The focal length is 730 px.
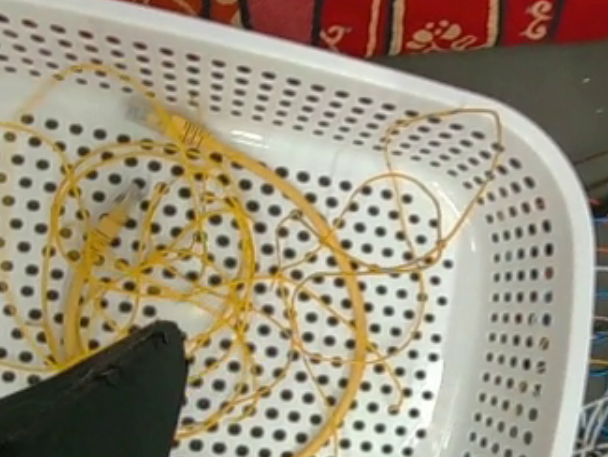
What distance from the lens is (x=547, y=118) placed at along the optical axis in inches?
16.96

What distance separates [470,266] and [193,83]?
179 mm

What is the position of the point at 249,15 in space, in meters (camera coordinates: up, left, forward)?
(0.112, 0.028, 0.394)

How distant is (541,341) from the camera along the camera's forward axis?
1.152 ft

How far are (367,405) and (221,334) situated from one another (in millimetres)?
89

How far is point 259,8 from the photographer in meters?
0.39

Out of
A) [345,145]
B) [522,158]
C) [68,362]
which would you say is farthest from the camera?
[345,145]

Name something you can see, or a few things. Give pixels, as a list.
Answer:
- orange-yellow cable (195,270)

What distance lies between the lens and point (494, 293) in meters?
0.39

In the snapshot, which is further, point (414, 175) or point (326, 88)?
point (414, 175)

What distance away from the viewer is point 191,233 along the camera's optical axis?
1.284 feet

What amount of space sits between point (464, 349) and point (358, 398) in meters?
0.07

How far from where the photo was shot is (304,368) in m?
0.39

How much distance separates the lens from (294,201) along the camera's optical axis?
1.306ft

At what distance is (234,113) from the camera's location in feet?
1.28

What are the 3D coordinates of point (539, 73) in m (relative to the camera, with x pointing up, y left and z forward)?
(0.094, -0.143, 0.433)

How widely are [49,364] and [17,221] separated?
0.240 feet

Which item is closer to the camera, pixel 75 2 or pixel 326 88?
pixel 75 2
